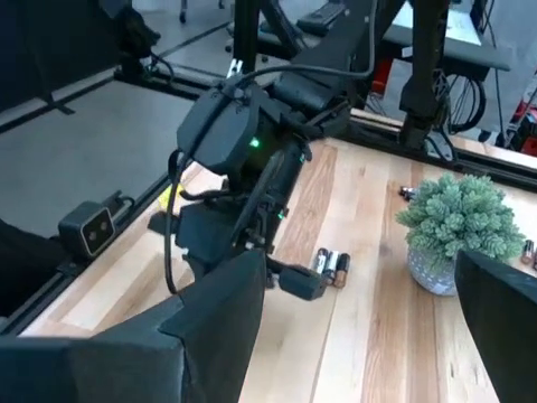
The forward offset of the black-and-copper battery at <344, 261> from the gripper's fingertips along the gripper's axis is 31 centimetres.
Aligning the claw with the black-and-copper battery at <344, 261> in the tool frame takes 1 centimetre to the right and 18 centimetres down.
